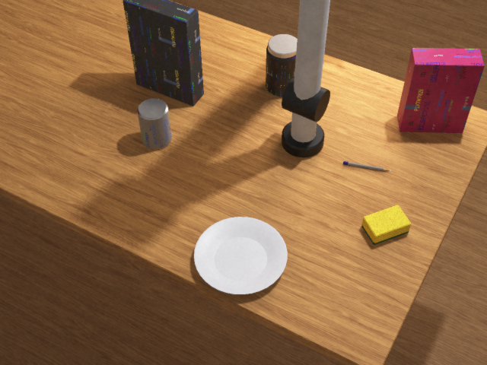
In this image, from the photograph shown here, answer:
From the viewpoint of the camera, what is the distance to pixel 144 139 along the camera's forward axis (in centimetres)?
175.6

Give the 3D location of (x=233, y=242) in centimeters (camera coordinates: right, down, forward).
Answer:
(-2.1, 13.2, 158.6)

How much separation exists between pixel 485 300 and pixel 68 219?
1.543 meters

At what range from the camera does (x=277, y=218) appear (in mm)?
1632

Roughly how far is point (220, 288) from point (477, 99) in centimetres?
204.6

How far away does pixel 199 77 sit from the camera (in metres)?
1.835

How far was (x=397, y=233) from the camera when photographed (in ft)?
5.193

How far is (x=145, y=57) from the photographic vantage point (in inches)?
71.84

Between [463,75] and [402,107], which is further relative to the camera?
[402,107]

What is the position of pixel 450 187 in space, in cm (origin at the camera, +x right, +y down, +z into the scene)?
(48.9, 1.2, 168.7)

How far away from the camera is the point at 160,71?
1.833 metres

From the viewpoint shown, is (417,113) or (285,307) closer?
(285,307)

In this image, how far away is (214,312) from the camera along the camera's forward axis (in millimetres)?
2468

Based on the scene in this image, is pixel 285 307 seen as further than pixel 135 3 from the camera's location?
No

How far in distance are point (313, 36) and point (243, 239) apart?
46.5 centimetres

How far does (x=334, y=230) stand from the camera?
63.33 inches

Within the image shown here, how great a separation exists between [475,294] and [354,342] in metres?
1.226
